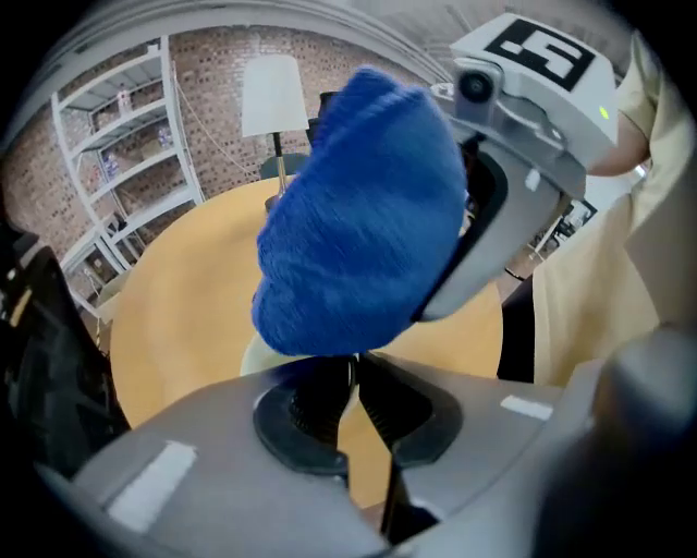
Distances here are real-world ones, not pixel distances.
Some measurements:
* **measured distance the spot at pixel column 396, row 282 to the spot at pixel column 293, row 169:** 1211 mm
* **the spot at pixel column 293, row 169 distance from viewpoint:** 962 mm
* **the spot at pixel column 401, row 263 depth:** 62 mm
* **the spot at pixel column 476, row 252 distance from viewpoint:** 72 mm
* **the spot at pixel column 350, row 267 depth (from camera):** 62 mm
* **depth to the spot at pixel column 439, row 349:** 195 mm
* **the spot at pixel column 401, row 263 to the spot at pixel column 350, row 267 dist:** 20 mm
